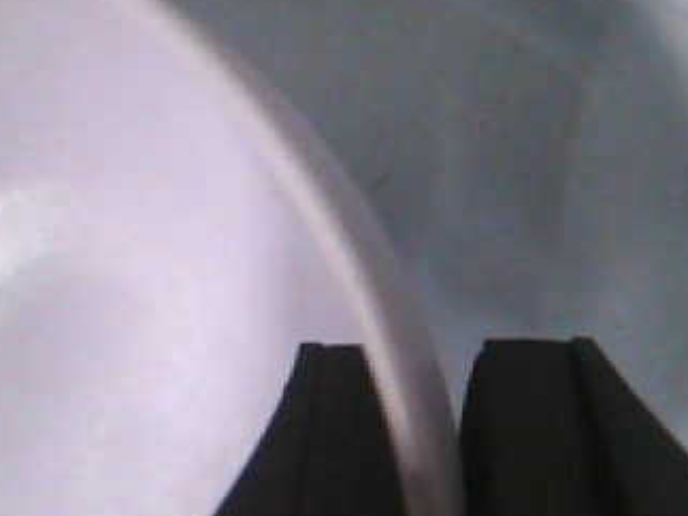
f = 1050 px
[request] Looking at this photo, what's the depth of the point at (625, 389)?
[reply] 10.0 cm
[request] Camera-to-lavender bowl near (22, 367) range?
[reply] 16.7 cm
[request] Less than 8 cm from the camera: is that where the point at (574, 107) is?
[reply] No
[request] The point at (429, 502) nearer to the lens than the point at (627, 190)?
[reply] Yes
[request] Range to the point at (659, 148)?
[reply] 14.3 cm
[request] From where this photo was taken, how far away is the point at (484, 30)?
[reply] 15.2 cm
[request] Estimate how far from the lens the point at (299, 150) is.
[reply] 9.7 cm
